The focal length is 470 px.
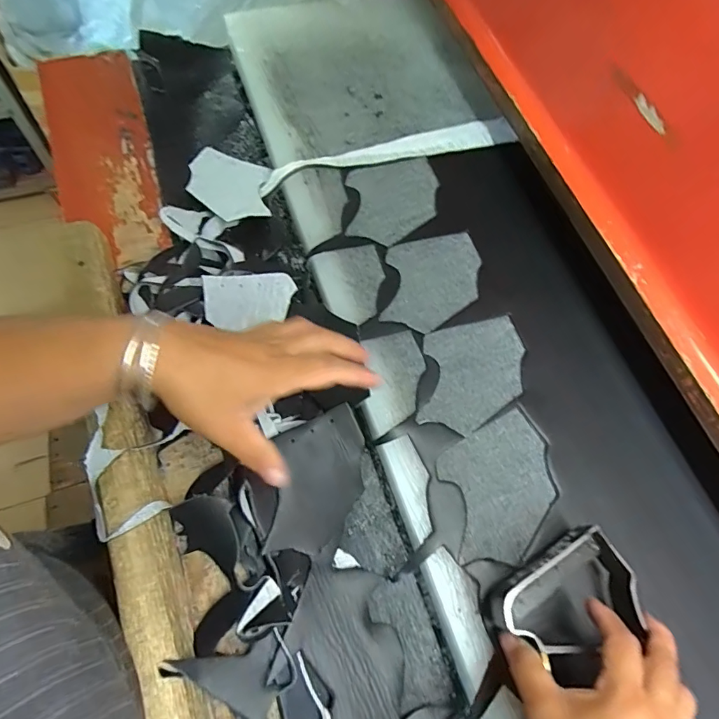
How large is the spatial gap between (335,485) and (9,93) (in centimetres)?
134.1

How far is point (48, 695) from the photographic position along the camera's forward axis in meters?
0.20

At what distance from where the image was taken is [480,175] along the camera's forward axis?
0.55 m

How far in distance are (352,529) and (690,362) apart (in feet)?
1.09

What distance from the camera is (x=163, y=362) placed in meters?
0.28

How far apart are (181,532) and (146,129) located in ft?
1.54

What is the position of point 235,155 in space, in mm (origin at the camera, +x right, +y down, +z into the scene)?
(-154, -254, 586)

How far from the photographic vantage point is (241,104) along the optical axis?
23.90 inches

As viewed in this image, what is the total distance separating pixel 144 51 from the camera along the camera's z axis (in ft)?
1.83

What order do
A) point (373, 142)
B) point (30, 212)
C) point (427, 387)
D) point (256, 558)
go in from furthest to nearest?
point (30, 212), point (373, 142), point (427, 387), point (256, 558)

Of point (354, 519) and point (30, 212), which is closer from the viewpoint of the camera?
point (354, 519)

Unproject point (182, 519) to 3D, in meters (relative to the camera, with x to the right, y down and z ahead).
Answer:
(-0.148, 0.134, 0.393)

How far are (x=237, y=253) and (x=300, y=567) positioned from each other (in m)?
0.32

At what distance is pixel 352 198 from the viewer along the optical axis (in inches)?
21.15

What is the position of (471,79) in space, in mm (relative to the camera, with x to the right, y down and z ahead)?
(139, -348, 585)

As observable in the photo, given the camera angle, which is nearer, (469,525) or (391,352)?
(469,525)

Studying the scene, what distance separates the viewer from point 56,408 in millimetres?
297

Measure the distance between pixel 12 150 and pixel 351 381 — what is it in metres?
1.50

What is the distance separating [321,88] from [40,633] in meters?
0.60

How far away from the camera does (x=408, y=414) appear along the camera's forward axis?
44.1 cm

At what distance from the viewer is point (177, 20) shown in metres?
0.83

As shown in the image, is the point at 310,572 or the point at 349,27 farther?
the point at 349,27

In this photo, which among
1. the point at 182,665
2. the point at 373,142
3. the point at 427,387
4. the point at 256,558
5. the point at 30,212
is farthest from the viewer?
the point at 30,212
